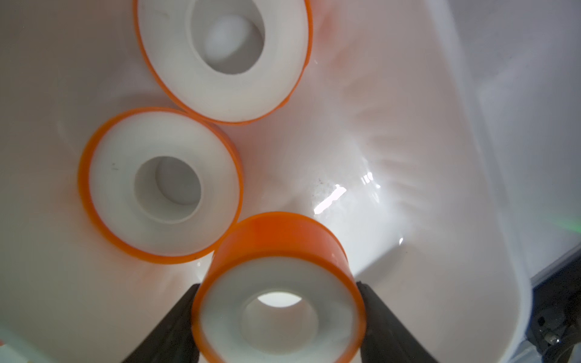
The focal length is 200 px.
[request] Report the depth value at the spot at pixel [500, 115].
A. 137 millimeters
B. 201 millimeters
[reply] A
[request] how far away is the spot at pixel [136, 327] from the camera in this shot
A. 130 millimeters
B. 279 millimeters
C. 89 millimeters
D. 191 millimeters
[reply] C
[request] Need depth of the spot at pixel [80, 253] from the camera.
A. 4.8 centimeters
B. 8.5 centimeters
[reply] B
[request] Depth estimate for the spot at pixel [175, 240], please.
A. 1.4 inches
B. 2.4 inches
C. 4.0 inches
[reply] C
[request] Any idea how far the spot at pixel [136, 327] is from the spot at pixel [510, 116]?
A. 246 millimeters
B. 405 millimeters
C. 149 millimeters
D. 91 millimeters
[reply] A
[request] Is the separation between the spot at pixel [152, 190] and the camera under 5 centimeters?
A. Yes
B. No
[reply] B
